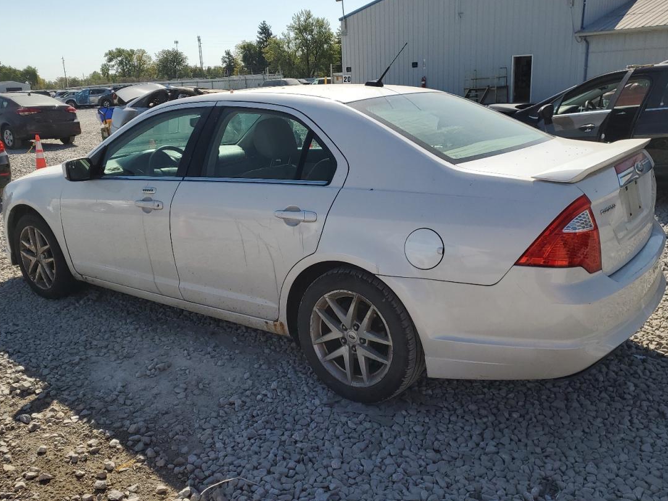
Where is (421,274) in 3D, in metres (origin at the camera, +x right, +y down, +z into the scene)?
(0.41, 0.11, 2.80)

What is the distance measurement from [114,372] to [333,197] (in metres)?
1.88

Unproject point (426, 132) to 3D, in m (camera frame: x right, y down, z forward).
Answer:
(0.50, -0.64, 3.25)

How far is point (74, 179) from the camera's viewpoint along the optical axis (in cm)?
432

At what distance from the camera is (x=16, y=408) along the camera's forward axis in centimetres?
342

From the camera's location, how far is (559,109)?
329 inches

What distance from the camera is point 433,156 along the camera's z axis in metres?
2.96

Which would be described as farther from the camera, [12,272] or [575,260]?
[12,272]

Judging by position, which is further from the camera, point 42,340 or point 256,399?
point 42,340

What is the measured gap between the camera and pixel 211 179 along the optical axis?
12.1ft

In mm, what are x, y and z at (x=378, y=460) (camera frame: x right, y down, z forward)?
(211, 1004, 2824)

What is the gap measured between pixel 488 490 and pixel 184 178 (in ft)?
8.34

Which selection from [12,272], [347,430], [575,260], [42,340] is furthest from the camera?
[12,272]

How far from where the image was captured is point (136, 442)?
10.0 ft

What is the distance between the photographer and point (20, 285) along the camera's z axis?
18.2 feet

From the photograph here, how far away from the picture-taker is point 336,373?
330 cm

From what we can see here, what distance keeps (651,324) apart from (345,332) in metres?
2.25

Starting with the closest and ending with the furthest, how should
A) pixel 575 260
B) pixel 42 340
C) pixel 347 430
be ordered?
1. pixel 575 260
2. pixel 347 430
3. pixel 42 340

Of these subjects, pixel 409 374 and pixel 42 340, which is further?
pixel 42 340

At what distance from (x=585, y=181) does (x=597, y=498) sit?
1.37 meters

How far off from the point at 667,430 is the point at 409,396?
1.29 m

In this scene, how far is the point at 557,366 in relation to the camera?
2.69 meters

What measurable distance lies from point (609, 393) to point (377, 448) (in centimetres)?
136
